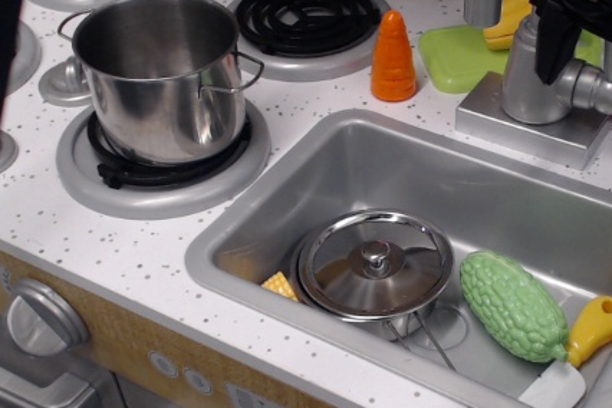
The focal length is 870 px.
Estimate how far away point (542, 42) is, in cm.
45.1
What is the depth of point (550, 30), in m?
0.443
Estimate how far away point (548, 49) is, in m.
0.452
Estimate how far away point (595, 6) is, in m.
0.439
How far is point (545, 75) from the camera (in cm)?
46.7
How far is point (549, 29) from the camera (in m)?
0.442
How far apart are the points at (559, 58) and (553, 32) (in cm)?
2.9
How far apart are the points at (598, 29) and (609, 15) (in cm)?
0.9
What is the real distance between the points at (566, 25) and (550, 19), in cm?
0.9
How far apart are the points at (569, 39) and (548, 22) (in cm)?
3.2
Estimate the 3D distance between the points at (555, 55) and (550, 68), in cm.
1.0
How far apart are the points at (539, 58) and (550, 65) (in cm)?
0.7
